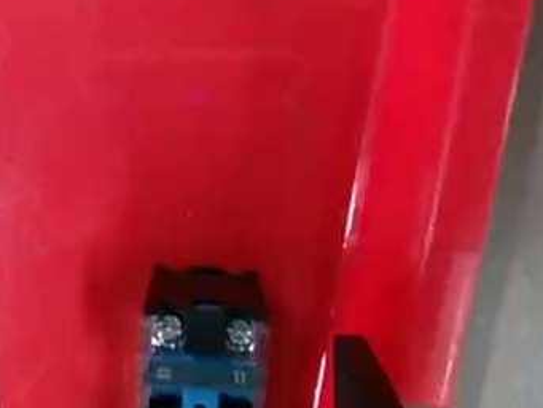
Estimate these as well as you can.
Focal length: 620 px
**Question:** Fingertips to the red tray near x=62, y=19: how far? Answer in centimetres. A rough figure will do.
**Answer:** 9 cm

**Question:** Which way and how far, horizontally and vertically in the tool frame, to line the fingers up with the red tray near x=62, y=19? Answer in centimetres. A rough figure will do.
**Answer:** 3 cm to the left; 8 cm up

